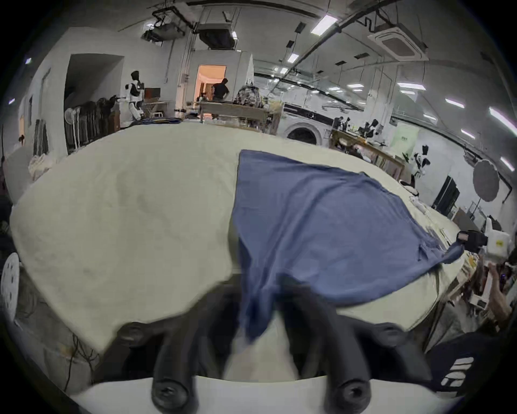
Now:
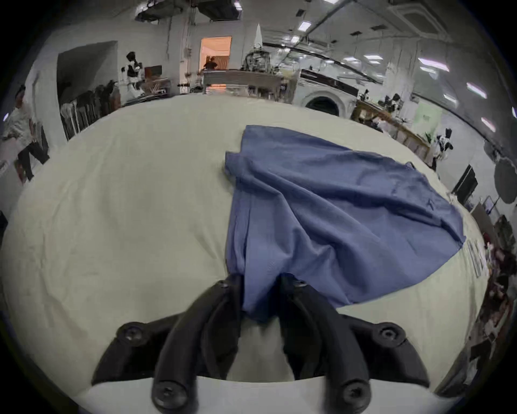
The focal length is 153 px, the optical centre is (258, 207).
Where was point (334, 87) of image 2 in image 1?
[312, 119]
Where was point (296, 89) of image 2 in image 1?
[279, 121]
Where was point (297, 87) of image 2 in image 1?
[280, 120]
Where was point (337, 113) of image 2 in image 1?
[315, 142]
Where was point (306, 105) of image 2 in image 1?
[288, 135]
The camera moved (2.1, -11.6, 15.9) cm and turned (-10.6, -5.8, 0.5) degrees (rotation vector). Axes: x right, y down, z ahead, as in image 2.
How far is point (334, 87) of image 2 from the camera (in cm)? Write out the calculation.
Same point in image 1: (312, 119)
Lens distortion: too large to triangulate
Estimated depth: about 96.5 cm
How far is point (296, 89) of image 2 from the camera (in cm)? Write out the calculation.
Same point in image 1: (279, 121)
Lens distortion: too large to triangulate
Estimated depth: about 103.8 cm
